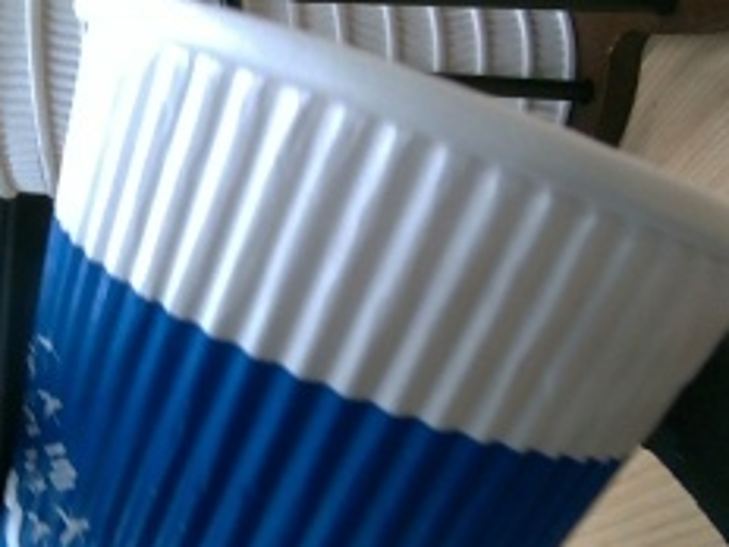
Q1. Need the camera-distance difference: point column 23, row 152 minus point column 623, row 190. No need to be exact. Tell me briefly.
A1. 15 centimeters behind.

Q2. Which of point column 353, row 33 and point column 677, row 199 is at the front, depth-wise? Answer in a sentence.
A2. I'd say point column 677, row 199.

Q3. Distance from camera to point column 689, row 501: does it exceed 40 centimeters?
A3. no

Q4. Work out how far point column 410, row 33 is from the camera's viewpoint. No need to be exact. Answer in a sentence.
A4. It's 22 centimeters away.

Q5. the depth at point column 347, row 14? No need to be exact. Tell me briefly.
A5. 21 centimeters from the camera.

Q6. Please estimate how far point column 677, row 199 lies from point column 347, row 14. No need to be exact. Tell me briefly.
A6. Around 18 centimeters.

